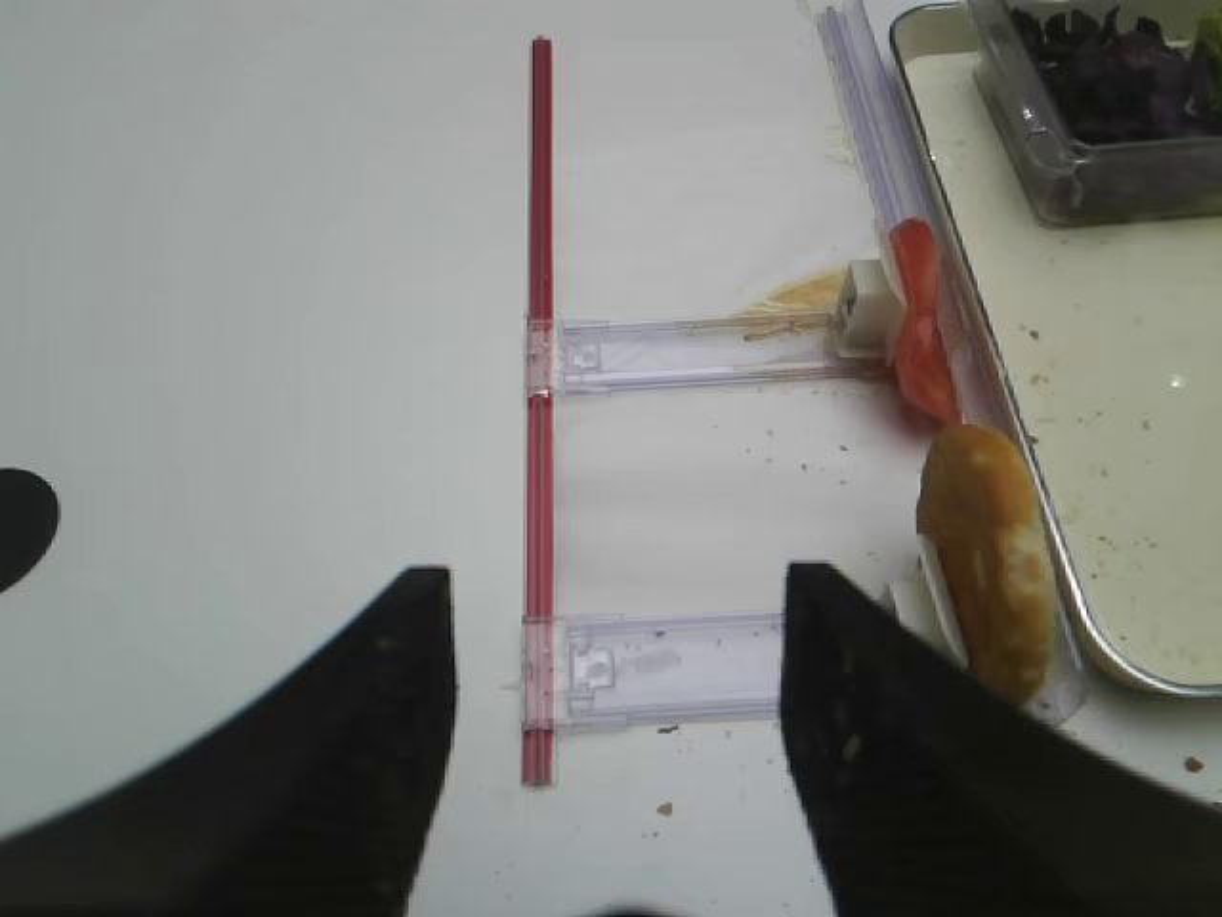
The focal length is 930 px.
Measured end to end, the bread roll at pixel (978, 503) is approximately 79 millimeters.
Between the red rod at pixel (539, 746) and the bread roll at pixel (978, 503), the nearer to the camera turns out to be the bread roll.
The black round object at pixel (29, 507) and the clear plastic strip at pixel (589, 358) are 236 millimeters apart.
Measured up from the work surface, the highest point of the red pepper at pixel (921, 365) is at 49 millimeters.
